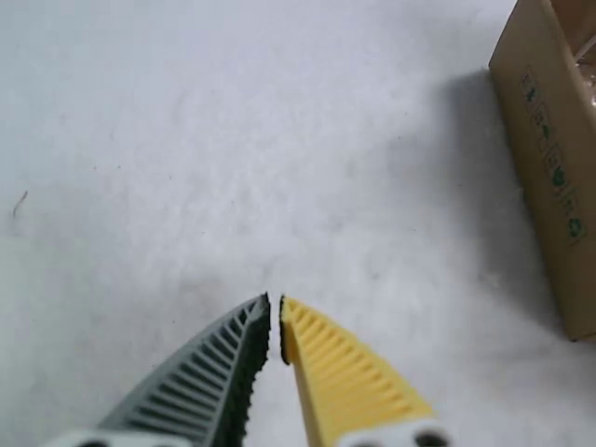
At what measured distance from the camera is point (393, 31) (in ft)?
0.894

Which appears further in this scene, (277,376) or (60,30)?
(60,30)

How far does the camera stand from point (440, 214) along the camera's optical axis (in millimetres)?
208

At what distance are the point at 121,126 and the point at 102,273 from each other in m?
0.090

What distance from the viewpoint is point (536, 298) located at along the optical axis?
191 mm

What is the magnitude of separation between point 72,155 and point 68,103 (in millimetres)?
40

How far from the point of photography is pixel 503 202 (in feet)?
0.695

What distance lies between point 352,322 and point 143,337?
3.61 inches

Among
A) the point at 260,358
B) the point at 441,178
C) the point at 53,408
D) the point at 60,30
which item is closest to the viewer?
the point at 260,358

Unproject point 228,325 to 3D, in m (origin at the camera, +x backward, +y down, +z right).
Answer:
(-0.118, 0.028, -0.020)

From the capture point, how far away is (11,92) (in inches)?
9.94

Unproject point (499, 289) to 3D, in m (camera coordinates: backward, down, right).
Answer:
(-0.191, 0.029, 0.090)

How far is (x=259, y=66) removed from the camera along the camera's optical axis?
261 millimetres

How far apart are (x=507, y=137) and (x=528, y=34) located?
5.2 centimetres

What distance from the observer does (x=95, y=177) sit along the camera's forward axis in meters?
0.224

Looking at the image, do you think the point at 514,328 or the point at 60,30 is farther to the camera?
the point at 60,30

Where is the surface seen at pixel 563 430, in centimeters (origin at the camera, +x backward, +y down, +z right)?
(-16.4, 8.1, 10.4)

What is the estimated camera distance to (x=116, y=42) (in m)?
0.273

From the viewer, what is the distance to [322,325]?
0.396 ft

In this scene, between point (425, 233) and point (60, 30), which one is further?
point (60, 30)

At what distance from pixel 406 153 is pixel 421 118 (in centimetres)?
2.7

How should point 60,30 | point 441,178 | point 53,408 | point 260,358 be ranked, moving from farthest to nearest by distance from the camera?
point 60,30
point 441,178
point 53,408
point 260,358

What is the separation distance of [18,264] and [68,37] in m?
0.162
